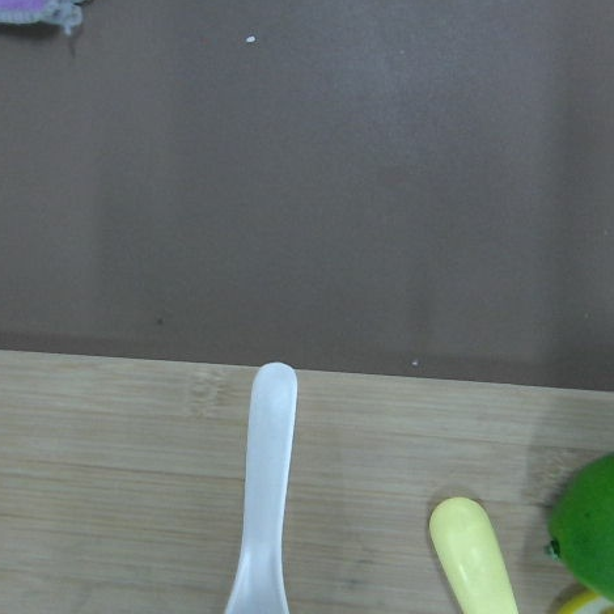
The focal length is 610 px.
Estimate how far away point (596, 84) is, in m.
0.239
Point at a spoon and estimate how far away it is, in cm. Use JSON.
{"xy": [258, 593], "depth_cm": 21.9}
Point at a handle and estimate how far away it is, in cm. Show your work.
Pixel: (465, 541)
Edges: (444, 568), (499, 550)
Apparent size = sqrt((499 - 444)**2 + (568 - 550)**2) = 58 px
Actual size ~ 2.1 cm
Distance = focal length * actual size / apparent size = 610 * 2.1 / 58 = 22.1 cm
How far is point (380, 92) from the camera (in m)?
0.246
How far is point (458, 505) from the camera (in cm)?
22.0
